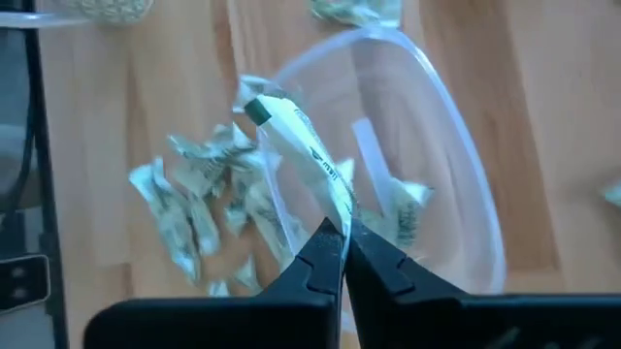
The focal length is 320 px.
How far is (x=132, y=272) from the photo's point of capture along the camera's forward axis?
0.884 ft

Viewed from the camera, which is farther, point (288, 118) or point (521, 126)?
point (521, 126)

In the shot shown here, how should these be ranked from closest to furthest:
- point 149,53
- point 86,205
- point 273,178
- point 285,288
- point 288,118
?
point 285,288, point 288,118, point 273,178, point 149,53, point 86,205

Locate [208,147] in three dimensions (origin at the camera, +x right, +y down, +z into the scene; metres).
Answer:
(-0.077, -0.020, 0.229)

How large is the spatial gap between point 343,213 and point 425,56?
137 mm

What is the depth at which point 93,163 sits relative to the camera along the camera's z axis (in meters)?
0.289

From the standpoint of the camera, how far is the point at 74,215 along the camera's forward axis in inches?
11.74

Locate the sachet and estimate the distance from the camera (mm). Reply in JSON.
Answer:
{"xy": [335, 207], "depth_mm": 93}

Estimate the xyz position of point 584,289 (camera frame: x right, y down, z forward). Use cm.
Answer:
(13.7, 5.7, 15.7)

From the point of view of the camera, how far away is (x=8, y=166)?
307mm

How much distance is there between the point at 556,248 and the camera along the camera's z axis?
0.529ft

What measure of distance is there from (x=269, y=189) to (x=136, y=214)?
0.137 meters

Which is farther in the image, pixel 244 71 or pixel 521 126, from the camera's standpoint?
pixel 244 71

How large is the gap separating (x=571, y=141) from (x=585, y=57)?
0.140 feet

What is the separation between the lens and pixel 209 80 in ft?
0.796

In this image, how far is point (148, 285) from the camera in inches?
10.32

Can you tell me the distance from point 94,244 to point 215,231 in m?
0.145

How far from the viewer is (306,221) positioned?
21.0 cm
